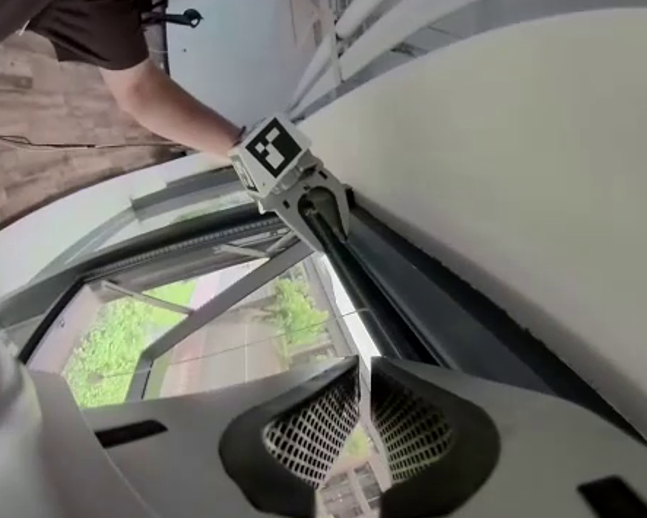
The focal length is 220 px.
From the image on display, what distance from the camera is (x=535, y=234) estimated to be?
0.392 ft

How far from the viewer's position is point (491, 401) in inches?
1.85

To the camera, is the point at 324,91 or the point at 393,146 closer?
the point at 393,146

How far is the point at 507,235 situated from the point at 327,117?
23.74 inches

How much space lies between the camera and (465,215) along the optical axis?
0.193 metres

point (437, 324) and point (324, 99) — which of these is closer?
point (437, 324)

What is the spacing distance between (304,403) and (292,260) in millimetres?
542

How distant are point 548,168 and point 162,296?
868 mm

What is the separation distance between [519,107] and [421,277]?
7.73 inches

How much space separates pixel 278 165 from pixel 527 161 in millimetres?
243

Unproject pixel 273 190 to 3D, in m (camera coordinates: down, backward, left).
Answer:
(-0.088, -0.280, 0.066)

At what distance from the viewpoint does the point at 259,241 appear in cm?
57.3

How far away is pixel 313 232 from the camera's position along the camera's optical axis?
31.1 cm

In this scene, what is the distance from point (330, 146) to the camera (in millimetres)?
644

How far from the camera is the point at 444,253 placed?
0.814ft

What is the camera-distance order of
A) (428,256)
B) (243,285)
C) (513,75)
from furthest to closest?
1. (243,285)
2. (428,256)
3. (513,75)

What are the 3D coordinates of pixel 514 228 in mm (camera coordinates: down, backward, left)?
(-24, -137, -154)

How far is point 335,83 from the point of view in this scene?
1040mm

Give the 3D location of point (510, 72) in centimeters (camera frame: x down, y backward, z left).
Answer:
(-13.3, -8.9, -12.5)

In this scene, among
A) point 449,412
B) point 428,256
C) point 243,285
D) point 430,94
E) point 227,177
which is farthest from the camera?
point 227,177

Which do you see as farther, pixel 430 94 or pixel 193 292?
pixel 193 292

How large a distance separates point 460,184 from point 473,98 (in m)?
0.083

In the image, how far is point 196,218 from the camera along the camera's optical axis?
55.4cm
